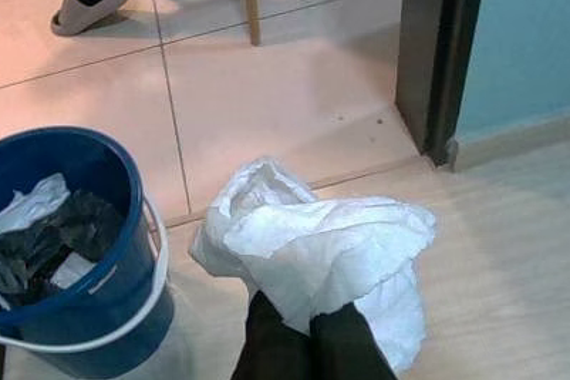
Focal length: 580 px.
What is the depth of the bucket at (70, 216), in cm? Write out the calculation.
Actual size ≈ 28.1 cm
Edge pixels: (7, 344), (110, 138)
Size in the image = √((110 − 7)² + (344 − 138)²) = 230 px
Distance = focal length × actual size / size in the image = 580 × 28.1 / 230 = 70.9 cm
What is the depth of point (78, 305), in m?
0.651
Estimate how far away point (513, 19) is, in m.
0.761
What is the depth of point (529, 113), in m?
0.918
